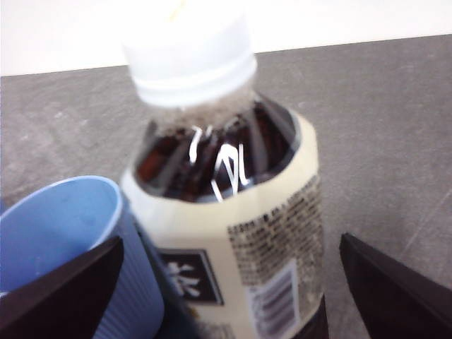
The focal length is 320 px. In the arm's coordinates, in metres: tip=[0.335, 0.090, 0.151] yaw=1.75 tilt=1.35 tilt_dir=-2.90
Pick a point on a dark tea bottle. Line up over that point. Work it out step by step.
Dark tea bottle: pixel (226, 205)
Spot straight below the gripper: (234, 244)
Error right in the image ≈ 0.008 m (as if seen from straight overhead; perspective puts the point's pixel left of the landing spot)
Error up in the image ≈ -0.022 m (as if seen from straight overhead; perspective puts the point's pixel above the landing spot)
Image right, in the arm's axes = (cos(yaw), sin(yaw)) = (cos(1.75), sin(1.75)) = (-0.178, 0.984)
Image up, in the arm's axes = (-sin(yaw), cos(yaw)) = (-0.984, -0.178)
Move = error right × image right + error up × image up = 0.008 × (-0.178, 0.984) + (-0.022) × (-0.984, -0.178) = (0.020, 0.012) m
Goal = tip + move = (0.335, 0.090) + (0.020, 0.012) = (0.355, 0.102) m
Length of the move = √(0.020² + 0.012²) = 0.023 m
Already lined up (within 0.02 m)? 0.023 ≥ 0.02, so no
